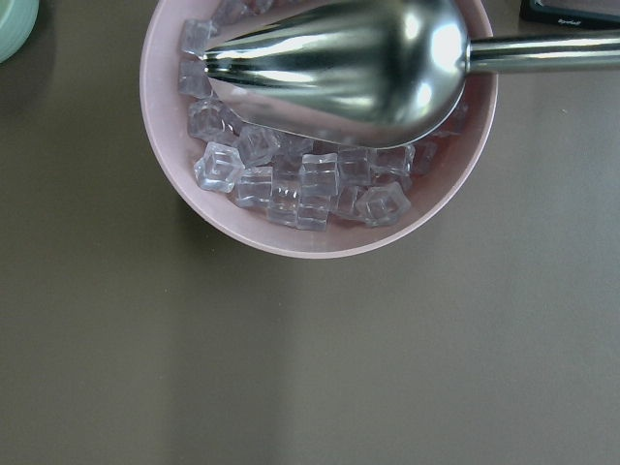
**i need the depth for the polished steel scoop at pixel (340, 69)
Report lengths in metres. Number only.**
0.238

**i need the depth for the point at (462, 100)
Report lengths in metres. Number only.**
0.270

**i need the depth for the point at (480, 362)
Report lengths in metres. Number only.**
0.342

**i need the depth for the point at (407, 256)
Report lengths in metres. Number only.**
0.344

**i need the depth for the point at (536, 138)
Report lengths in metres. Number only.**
0.339

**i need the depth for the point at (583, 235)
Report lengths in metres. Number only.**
0.338

